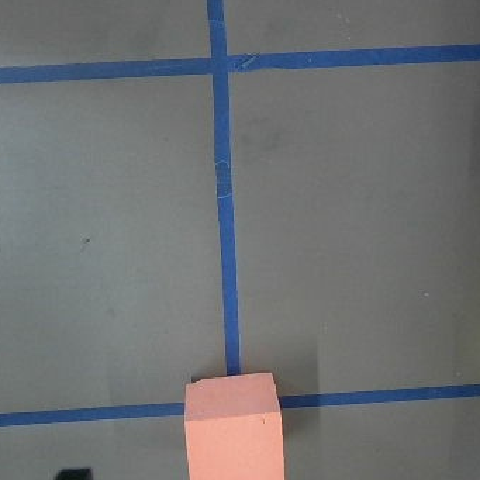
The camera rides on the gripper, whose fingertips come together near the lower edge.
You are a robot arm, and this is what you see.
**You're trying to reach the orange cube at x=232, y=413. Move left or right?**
Left.

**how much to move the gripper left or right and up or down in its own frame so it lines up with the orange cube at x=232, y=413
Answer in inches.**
Left: 1 inch and down: 3 inches.

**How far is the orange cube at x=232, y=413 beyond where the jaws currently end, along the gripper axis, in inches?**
10 inches.

